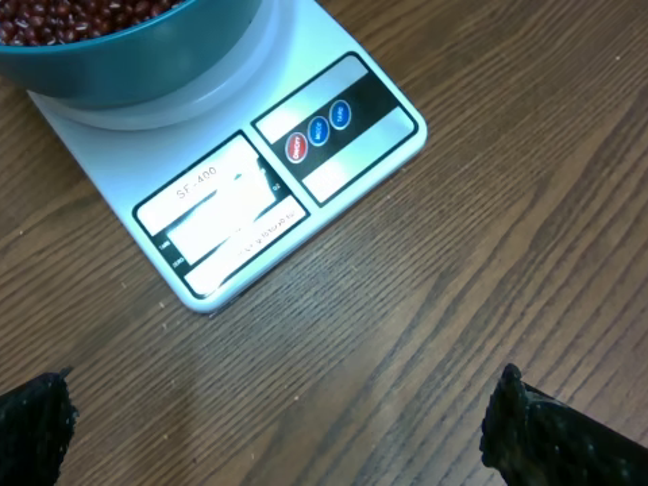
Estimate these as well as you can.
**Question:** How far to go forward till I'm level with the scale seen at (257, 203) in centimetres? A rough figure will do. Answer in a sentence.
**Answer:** Moving straight along its axis, the tool tip reaches the level of the scale seen at (257, 203) after 13 cm.

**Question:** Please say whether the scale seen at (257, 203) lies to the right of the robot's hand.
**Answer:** No.

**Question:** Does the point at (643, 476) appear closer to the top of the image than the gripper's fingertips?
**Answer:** No.

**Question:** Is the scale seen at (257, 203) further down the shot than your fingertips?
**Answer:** No.

